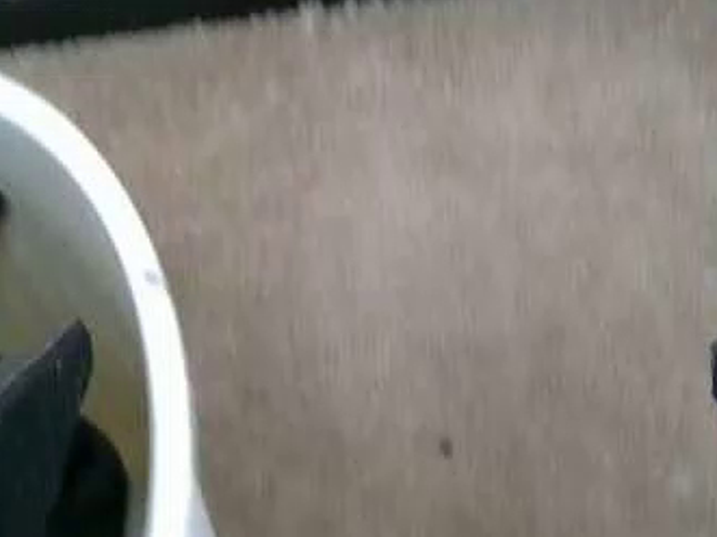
Find the depth of the point at (564, 133). (Unit: cm) No need to be exact.
roughly 58 cm
Would you say the point at (683, 126) or the point at (514, 390) is farther from the camera?
the point at (683, 126)
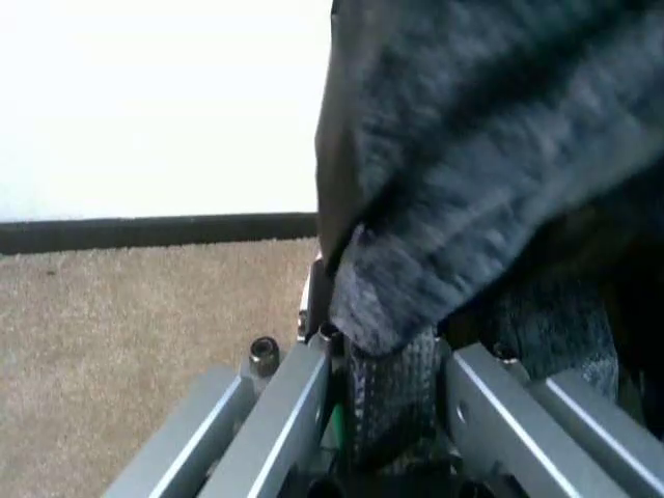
Find the depth of the point at (218, 259). (Unit: cm) No need to be exact.
roughly 62 cm
Would you say the point at (16, 203) or the point at (394, 374) is farther from the camera?
the point at (16, 203)
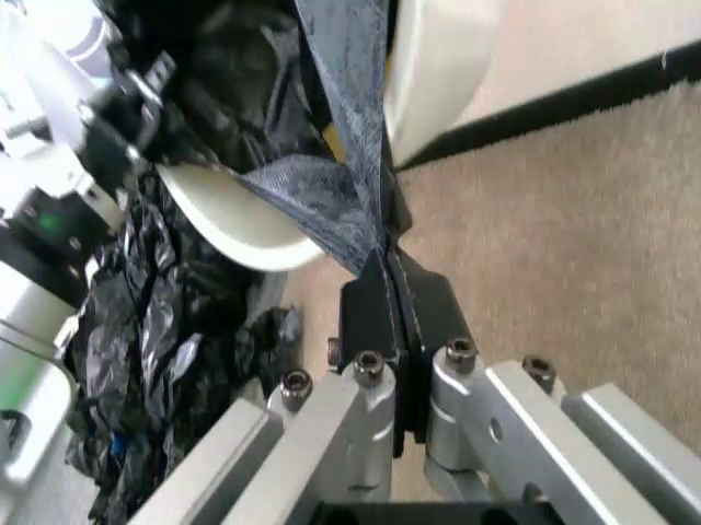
Find the depth of the point at (647, 315). (Unit: cm) No need to be exact.
roughly 45 cm
Would you say the point at (561, 203) or the point at (459, 143) is farther from the camera?
the point at (459, 143)
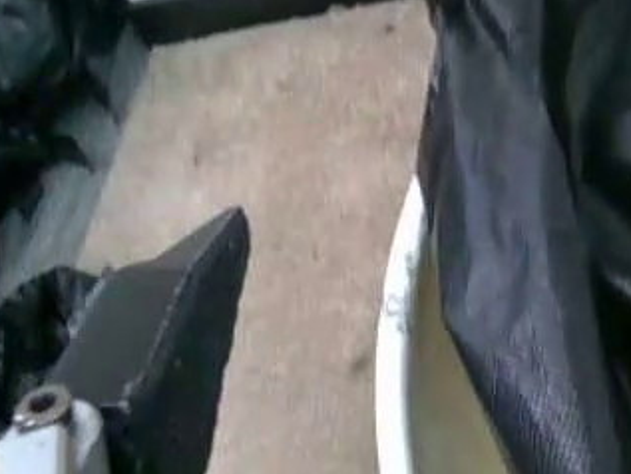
Find the depth of the point at (94, 62). (Unit: cm) No need to be exact.
roughly 82 cm
Would you say the point at (106, 104) or the point at (329, 46) is farther from the camera?
the point at (106, 104)
